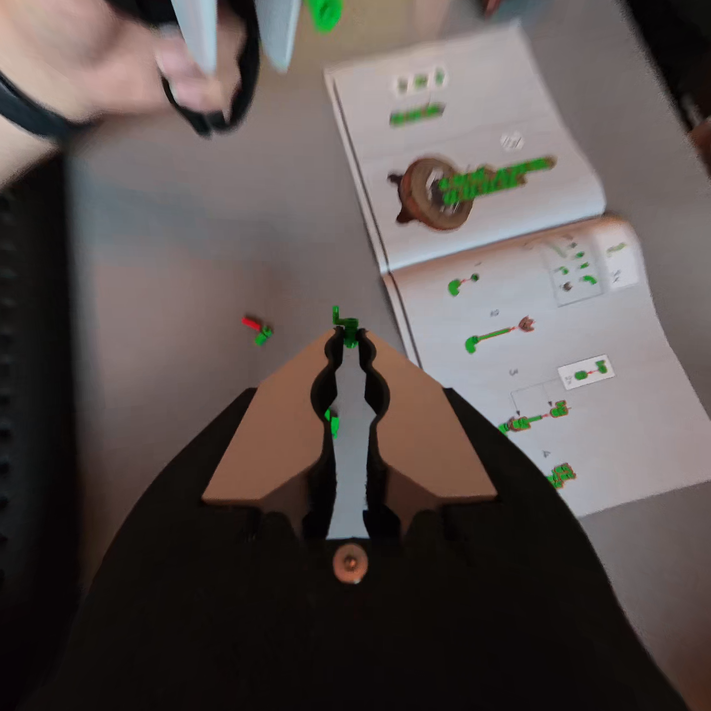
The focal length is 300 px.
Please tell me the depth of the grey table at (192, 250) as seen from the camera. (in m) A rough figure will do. 0.24
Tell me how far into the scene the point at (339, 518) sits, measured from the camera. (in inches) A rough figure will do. 8
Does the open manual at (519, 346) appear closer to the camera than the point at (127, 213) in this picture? Yes
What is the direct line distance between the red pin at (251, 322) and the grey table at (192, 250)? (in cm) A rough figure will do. 8
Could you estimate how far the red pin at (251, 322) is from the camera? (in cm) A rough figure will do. 22
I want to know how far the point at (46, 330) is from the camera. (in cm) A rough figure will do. 21
